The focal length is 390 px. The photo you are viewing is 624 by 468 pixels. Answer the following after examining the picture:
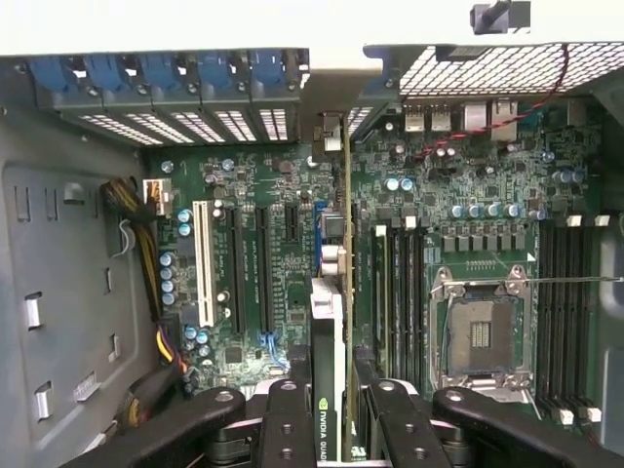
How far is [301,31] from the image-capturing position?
11.7 cm

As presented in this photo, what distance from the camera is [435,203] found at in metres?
0.274

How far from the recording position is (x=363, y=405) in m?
0.110

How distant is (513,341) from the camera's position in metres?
0.283

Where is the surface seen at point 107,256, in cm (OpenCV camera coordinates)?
(-11.4, 1.0, 21.3)

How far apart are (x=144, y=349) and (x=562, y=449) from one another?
244mm

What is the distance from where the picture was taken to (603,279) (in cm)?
28.1

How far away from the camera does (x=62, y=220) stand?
0.569ft

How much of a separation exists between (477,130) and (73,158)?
0.218 m

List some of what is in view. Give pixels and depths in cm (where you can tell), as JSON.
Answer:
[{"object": "motherboard", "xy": [458, 175], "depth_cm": 27.3}, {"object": "gpu", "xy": [348, 245]}]

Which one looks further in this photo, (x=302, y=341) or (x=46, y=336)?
(x=302, y=341)

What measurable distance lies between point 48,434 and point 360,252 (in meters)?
0.199

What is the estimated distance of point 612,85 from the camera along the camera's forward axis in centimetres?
20.8

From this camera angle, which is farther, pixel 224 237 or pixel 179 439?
pixel 224 237

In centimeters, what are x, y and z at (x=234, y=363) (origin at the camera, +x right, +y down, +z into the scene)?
(-5.5, 9.0, 27.7)

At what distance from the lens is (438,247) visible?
276mm

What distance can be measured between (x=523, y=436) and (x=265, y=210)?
0.206 m

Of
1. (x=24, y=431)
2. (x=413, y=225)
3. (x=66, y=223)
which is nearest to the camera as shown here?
(x=24, y=431)
